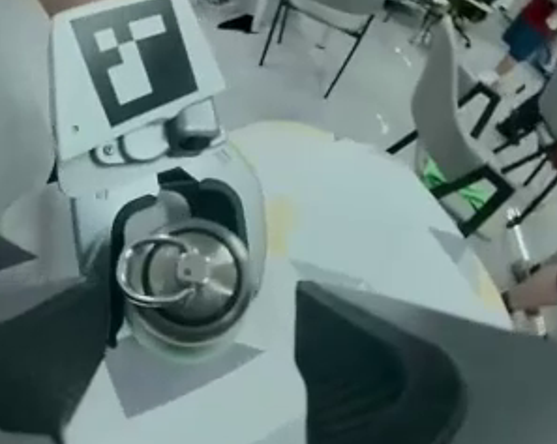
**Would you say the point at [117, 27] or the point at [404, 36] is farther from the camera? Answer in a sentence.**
That's the point at [404, 36].

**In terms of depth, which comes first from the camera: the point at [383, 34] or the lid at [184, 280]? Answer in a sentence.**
The lid at [184, 280] sits closer.

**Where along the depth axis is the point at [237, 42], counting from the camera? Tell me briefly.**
Maybe 154.9 cm.

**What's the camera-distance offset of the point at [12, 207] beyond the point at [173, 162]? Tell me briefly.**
by 4.5 cm

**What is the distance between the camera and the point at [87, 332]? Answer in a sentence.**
It's 7.7 cm away.

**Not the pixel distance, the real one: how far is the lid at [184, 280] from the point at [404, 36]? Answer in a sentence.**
My estimate is 317.0 cm.

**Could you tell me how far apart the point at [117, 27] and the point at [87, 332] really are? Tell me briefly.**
12.3 cm

